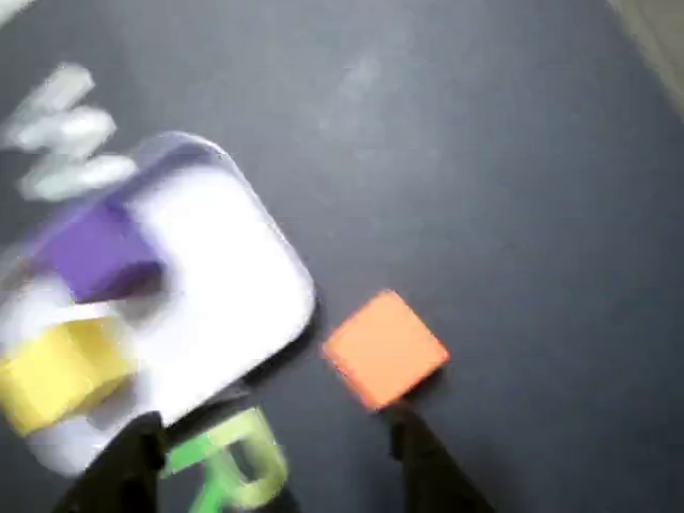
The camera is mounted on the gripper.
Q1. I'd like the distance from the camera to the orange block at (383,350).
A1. 4.8 inches

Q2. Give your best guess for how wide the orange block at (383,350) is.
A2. 1.3 inches

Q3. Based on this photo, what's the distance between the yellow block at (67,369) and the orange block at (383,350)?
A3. 4.4 inches

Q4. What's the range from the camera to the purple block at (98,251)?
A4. 5.2 inches

